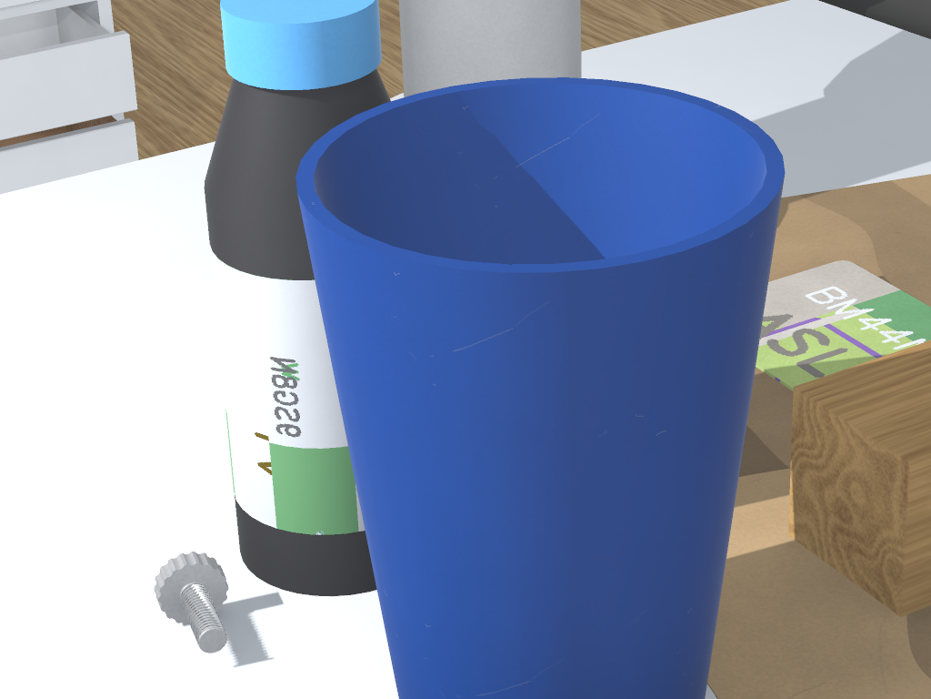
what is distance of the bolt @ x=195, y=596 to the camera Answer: 45.7 cm
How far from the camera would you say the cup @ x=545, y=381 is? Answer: 36.1 cm
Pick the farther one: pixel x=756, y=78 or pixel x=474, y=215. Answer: pixel x=756, y=78
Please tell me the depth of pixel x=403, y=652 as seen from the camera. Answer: 41.3 cm
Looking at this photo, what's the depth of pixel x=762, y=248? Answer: 37.3 cm
